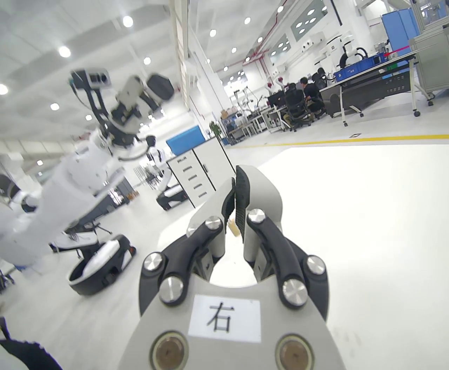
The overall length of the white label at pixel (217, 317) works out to 2.6 cm.
